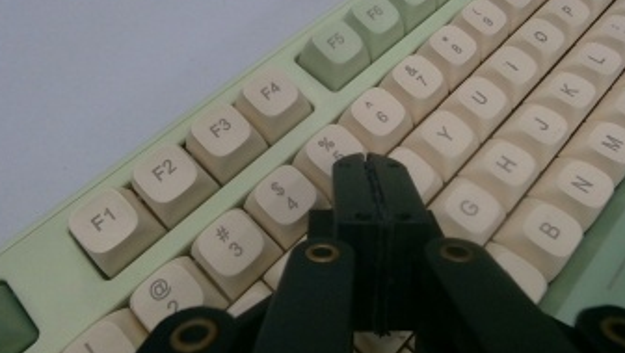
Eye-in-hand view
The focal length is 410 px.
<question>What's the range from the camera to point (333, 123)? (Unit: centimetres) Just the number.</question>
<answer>12.8</answer>
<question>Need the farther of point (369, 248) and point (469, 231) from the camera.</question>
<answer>point (469, 231)</answer>
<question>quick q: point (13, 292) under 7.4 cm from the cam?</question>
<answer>No.</answer>
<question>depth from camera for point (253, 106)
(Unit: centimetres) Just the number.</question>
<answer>11.7</answer>
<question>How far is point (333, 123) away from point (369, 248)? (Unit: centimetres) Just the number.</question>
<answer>6.2</answer>
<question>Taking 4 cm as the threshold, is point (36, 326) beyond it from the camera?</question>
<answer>Yes.</answer>
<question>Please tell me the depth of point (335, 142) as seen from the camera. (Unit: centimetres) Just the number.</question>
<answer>11.5</answer>
